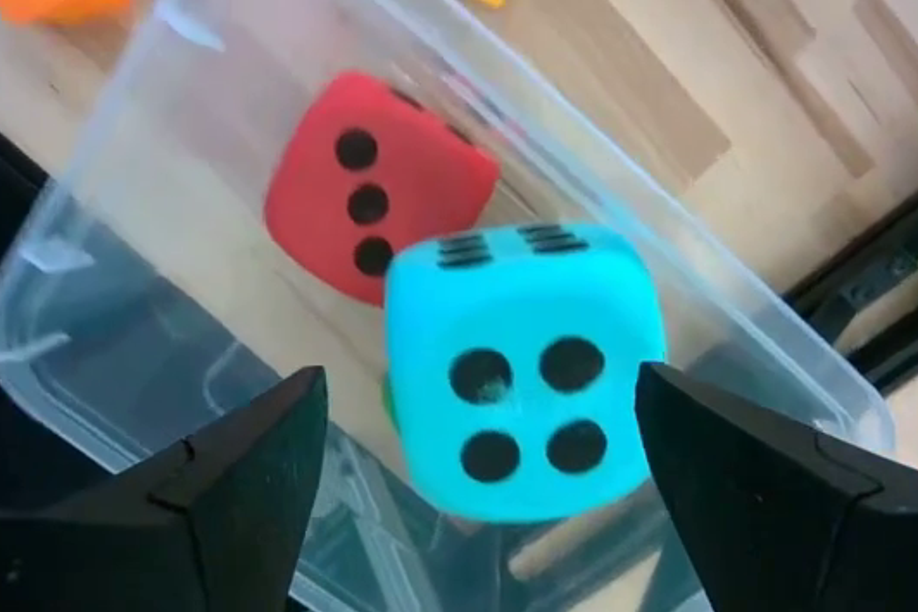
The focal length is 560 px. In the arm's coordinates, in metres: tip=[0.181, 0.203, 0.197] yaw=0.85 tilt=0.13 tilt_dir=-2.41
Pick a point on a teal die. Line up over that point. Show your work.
Teal die: pixel (521, 373)
Going straight down, the gripper lands at: (502, 306)
Gap right in the image ≈ 0.007 m
Gap up in the image ≈ -0.020 m
Image right, in the arm's axes = (cos(yaw), sin(yaw)) = (cos(0.85), sin(0.85)) = (0.660, 0.751)
Image up, in the arm's axes = (-sin(yaw), cos(yaw)) = (-0.751, 0.660)
Move = gap right × image right + gap up × image up = 0.007 × (0.660, 0.751) + (-0.020) × (-0.751, 0.660) = (0.020, -0.008) m
New position = tip + move = (0.181, 0.203) + (0.020, -0.008) = (0.201, 0.195) m
Length of the move = √(0.020² + (-0.008)²) = 0.022 m
Already lined up (within 0.02 m)? 0.022 ≥ 0.02, so no
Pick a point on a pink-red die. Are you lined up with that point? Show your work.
Pink-red die: pixel (375, 183)
Going straight down, the gripper lands at: (502, 306)
Gap right in the image ≈ -0.052 m
Gap up in the image ≈ 0.023 m
Image right, in the arm's axes = (cos(yaw), sin(yaw)) = (cos(0.85), sin(0.85)) = (0.660, 0.751)
Image up, in the arm's axes = (-sin(yaw), cos(yaw)) = (-0.751, 0.660)
Move = gap right × image right + gap up × image up = -0.052 × (0.660, 0.751) + 0.023 × (-0.751, 0.660) = (-0.052, -0.024) m
New position = tip + move = (0.181, 0.203) + (-0.052, -0.024) = (0.129, 0.179) m
Length of the move = √((-0.052)² + (-0.024)²) = 0.057 m
Lined up (within 0.02 m)? 0.057 ≥ 0.02, so no
